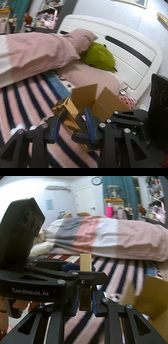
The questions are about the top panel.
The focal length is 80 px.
Looking through the camera, the striped blanket at (5,111) is about 0.217 m away.
The segment joining the green plush at (99,58) and the folded duvet at (16,55) has a length of 0.581 m.
Measured from the camera, the green plush at (99,58) is 0.653 m away.
